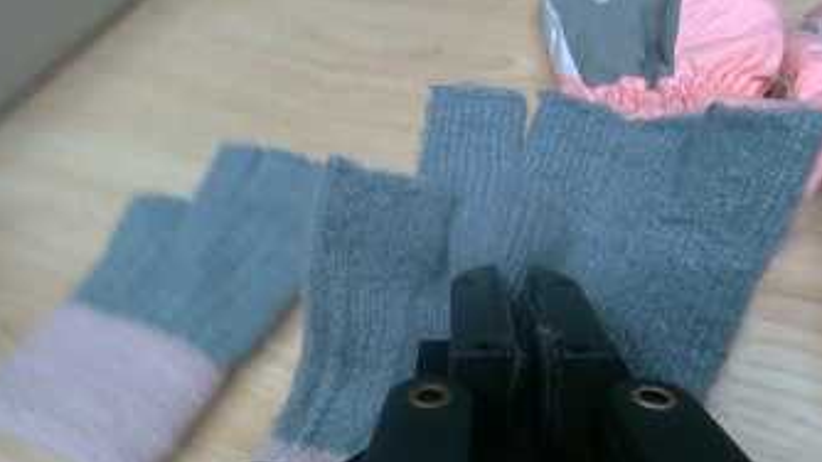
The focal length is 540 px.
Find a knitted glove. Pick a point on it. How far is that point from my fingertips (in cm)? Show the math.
Where the fingertips would meet: pixel (499, 320), depth ≈ 11.2 cm
Knitted glove: pixel (99, 391), depth ≈ 18.8 cm
Forward = object depth - fingertip depth = 18.8 - 11.2 = 7.6 cm
Right of the fingertips ≈ -13.5 cm
Down from the fingertips ≈ 3.0 cm
Straight-line distance = √(forward² + right² + down²) = √(7.6² + (-13.5)² + 3.0²) = 15.8 cm
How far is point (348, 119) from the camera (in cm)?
28.1
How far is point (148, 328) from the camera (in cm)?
20.2
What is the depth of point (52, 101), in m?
0.317
